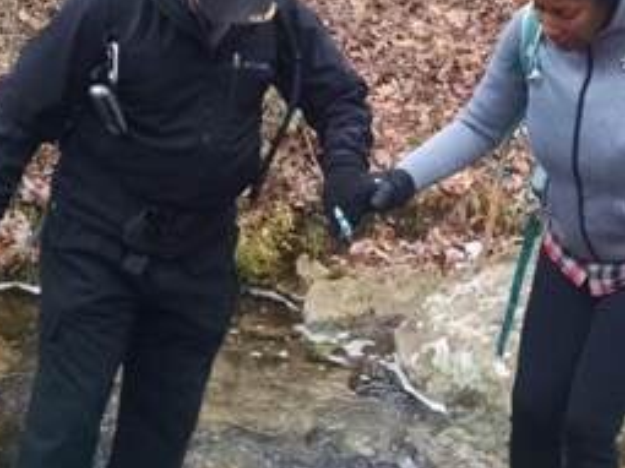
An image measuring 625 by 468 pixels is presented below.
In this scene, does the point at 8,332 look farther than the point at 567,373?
Yes

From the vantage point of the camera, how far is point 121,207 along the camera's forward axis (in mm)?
3499

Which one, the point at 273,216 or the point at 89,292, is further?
the point at 273,216

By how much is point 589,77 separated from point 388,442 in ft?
8.57

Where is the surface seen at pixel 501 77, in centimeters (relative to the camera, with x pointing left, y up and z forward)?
(-54, 45, 384)

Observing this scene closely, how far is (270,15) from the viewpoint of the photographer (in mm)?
3516

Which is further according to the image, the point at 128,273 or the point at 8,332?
the point at 8,332

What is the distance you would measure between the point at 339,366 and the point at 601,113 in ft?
10.4

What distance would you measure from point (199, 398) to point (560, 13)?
59.6 inches

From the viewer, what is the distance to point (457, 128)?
3930 mm

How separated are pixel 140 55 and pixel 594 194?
4.08 feet

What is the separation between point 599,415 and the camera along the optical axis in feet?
12.0

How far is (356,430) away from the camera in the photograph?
5840 mm

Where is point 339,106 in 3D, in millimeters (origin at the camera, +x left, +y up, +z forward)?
(-77, 365, 3822)

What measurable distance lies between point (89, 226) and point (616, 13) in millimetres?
1467

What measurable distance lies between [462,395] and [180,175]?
301 cm

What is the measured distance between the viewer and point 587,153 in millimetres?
3514

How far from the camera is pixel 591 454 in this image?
3.77 meters

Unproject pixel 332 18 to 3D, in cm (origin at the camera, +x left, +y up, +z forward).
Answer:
(-14, 156, 963)

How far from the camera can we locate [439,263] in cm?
742

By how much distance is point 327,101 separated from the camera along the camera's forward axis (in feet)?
12.5
